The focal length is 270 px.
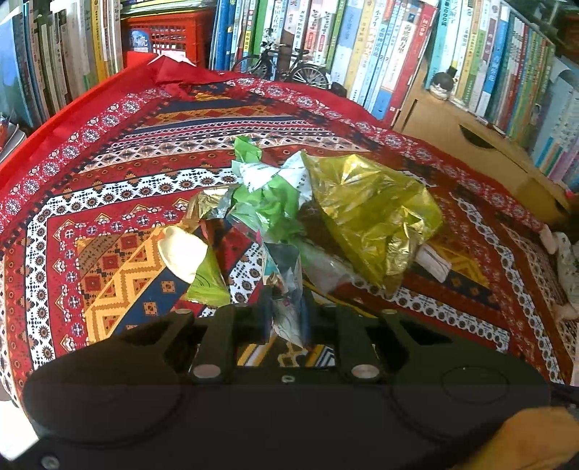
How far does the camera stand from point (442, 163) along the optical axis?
379 millimetres

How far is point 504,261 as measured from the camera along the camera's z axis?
0.943 feet

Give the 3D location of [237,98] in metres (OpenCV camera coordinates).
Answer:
(-0.083, -0.216, 0.409)

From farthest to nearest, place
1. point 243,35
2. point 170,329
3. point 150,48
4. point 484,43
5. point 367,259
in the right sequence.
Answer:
point 150,48, point 243,35, point 484,43, point 367,259, point 170,329

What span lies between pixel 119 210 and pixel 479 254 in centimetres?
43.9

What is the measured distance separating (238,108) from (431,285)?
1.196 ft

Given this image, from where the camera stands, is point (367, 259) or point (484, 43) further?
point (484, 43)

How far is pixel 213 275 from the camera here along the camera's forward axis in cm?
21.5

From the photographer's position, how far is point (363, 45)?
1.180 ft

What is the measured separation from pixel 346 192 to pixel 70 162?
0.364 meters

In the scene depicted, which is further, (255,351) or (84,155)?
(84,155)

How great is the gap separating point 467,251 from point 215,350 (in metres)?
0.333

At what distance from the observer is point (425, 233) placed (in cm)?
26.2

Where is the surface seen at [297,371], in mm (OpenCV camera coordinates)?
(2, 36, 61)

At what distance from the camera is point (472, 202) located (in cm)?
34.8

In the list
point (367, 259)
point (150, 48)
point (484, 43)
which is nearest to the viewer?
point (367, 259)

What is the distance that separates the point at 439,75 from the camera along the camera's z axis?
317 millimetres

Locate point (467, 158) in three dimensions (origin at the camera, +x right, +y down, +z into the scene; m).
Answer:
(0.298, -0.114, 0.366)

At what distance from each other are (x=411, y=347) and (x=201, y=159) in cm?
30.9

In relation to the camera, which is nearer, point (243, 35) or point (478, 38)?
point (478, 38)

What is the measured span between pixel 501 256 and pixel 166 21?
2.265ft

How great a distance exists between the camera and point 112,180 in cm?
27.7

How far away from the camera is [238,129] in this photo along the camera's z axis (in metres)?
0.352
